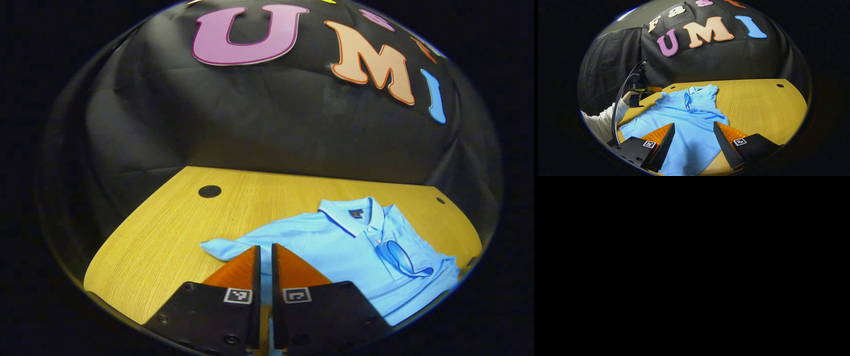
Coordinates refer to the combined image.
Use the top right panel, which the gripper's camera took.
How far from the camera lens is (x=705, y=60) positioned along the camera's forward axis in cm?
56.4

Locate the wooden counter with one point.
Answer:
(762, 107)

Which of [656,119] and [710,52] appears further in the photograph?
[710,52]

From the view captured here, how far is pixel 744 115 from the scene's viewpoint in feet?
0.671

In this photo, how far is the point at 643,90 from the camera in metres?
0.301

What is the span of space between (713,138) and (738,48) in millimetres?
599

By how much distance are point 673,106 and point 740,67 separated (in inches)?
20.84

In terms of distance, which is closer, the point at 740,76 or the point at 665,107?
the point at 665,107

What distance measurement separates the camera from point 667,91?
2.003 ft

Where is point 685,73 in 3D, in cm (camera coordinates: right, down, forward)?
(-8.2, -17.1, 70.3)

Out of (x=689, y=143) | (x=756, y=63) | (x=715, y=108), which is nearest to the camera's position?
(x=689, y=143)

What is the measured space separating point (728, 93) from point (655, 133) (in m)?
0.361

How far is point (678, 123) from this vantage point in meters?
0.240

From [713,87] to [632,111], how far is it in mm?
542

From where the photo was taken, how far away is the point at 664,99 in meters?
0.446

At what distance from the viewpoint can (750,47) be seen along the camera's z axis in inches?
14.12

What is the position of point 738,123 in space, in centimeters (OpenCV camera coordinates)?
(13.0, 11.1, 18.5)

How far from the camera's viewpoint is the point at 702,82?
0.646 meters
